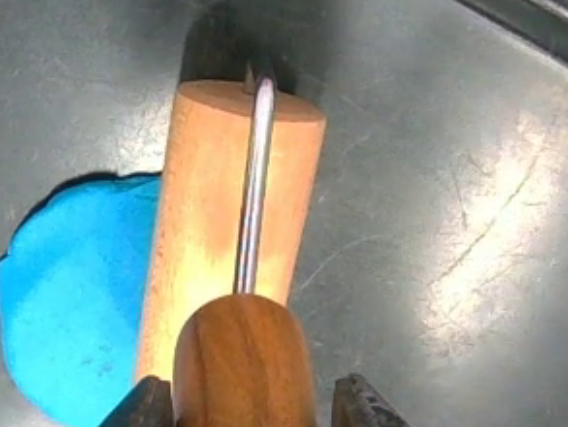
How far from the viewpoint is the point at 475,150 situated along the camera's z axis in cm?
25.3

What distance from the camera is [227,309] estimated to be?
0.478 feet

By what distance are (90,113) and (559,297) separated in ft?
0.522

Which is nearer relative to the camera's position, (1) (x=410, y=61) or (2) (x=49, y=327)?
(1) (x=410, y=61)

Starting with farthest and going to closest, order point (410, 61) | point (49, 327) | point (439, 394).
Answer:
point (439, 394), point (49, 327), point (410, 61)

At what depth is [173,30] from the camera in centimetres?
23.3

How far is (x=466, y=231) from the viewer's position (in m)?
0.263

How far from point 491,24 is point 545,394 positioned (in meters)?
0.131

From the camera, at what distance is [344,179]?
25.4 centimetres

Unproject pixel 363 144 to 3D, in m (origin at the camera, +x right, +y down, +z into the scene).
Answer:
(0.023, -0.020, 0.250)

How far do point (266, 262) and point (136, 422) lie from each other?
0.098 metres

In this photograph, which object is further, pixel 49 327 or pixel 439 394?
pixel 439 394

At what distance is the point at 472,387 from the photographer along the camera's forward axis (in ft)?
0.944

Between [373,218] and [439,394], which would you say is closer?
[373,218]

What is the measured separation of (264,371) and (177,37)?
129 millimetres

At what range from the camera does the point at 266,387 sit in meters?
0.127

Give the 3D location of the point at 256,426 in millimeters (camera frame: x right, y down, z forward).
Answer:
(-4, 31, 120)

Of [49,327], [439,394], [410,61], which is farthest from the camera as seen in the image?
[439,394]

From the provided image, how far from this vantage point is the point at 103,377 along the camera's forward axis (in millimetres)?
272

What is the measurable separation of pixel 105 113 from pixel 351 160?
73mm

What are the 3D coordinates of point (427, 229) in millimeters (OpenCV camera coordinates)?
(44, 6, 262)

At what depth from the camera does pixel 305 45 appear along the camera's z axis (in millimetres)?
237

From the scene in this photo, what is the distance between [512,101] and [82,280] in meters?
0.138
